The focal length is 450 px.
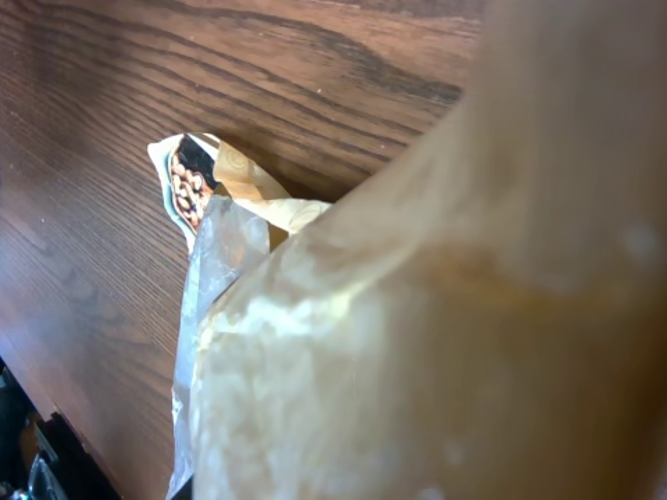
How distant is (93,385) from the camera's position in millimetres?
324

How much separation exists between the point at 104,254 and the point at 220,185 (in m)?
0.141

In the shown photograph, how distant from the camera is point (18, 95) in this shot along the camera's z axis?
265 millimetres

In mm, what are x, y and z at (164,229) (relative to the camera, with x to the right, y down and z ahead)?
(-72, -9, 192)

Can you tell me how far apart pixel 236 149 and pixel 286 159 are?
0.023 m

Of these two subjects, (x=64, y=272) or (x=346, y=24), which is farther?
(x=64, y=272)

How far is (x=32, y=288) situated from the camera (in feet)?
1.197

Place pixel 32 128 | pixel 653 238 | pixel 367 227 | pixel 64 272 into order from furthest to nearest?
pixel 64 272 → pixel 32 128 → pixel 367 227 → pixel 653 238

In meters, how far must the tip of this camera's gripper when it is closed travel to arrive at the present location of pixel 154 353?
0.170

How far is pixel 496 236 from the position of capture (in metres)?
0.093

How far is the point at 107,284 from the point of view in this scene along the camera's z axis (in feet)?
0.829

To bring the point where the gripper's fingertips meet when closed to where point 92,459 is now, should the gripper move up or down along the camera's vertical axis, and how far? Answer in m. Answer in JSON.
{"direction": "down", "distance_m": 0.145}

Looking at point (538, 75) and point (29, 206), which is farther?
point (29, 206)

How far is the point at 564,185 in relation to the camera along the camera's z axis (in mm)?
84

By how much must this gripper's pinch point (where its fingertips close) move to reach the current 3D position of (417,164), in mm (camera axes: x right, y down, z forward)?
(19, -54, 7)

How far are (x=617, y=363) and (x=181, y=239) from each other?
156mm

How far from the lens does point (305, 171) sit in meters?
0.129

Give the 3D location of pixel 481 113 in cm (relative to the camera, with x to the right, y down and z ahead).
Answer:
(3.0, -2.8, 9.2)

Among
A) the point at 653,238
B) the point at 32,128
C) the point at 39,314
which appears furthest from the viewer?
the point at 39,314

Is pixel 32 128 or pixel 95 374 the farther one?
pixel 95 374

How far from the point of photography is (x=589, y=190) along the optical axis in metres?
0.082

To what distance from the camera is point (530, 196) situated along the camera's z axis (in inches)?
3.49

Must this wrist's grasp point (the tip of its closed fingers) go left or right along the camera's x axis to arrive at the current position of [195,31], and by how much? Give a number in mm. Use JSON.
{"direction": "left", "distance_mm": 45}

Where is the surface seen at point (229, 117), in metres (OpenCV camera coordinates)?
(-0.033, -0.043, 0.144)

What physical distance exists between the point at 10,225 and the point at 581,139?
1.337 feet

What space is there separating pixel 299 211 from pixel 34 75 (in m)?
0.213
